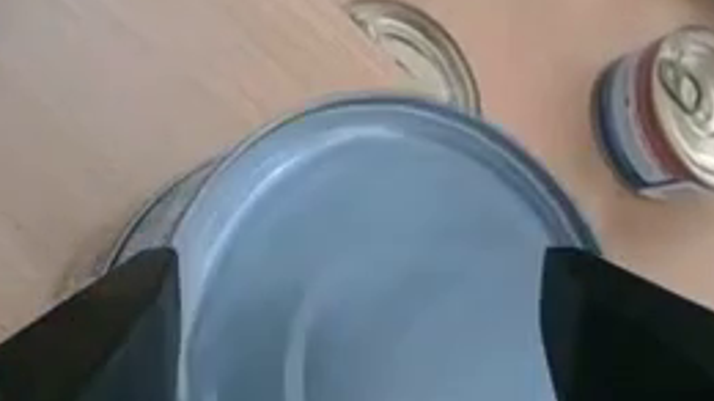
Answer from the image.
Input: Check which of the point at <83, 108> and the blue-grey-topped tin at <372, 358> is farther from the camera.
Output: The point at <83, 108>.
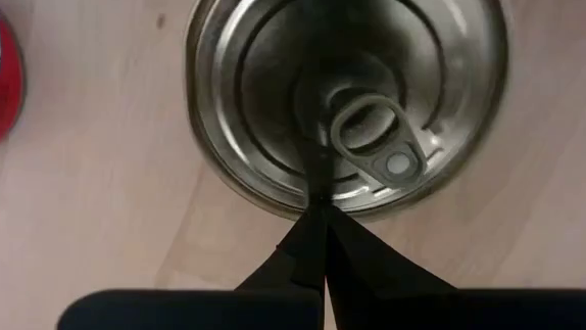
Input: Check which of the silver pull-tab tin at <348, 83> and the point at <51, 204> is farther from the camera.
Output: The point at <51, 204>.
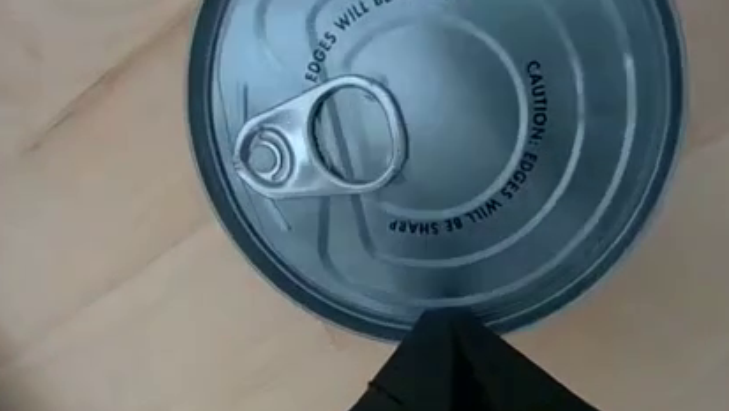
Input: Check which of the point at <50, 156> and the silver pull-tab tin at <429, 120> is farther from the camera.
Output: The point at <50, 156>.
